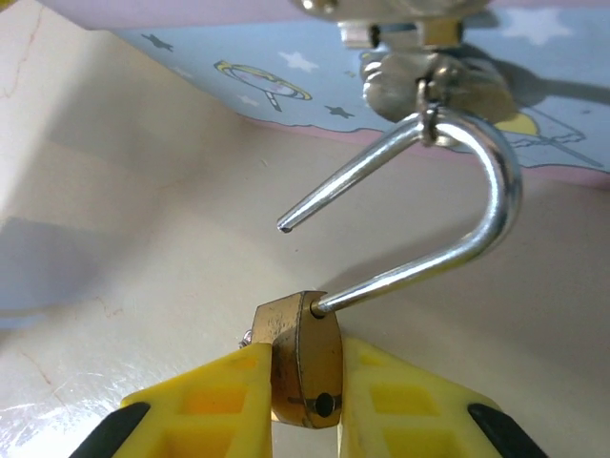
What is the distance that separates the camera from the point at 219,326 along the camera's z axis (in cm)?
12.7

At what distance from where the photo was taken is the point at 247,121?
136mm

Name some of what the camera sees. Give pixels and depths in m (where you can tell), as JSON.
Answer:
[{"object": "pastel-blue cartoon tin", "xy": [219, 56]}, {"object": "small brass-gold padlock", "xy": [304, 353], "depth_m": 0.083}]

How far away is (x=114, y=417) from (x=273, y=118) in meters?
0.091

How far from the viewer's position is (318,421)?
3.10 inches

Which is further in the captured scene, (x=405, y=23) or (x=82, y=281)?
(x=82, y=281)

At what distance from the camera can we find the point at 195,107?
0.507 feet

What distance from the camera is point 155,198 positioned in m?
0.158

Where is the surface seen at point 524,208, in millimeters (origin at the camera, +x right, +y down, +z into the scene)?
(51, -5, 86)

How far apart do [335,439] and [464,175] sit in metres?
0.077

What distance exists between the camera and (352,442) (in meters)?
0.062

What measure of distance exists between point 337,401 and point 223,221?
7.6cm

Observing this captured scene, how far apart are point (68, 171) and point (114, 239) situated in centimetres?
6.6

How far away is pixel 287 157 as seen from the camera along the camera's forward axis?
12.5 centimetres

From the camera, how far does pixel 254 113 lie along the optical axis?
0.121 metres

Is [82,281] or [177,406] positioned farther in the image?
[82,281]

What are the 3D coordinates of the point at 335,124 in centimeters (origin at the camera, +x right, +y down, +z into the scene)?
(0.9, -2.9, 10.4)

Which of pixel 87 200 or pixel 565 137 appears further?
pixel 87 200
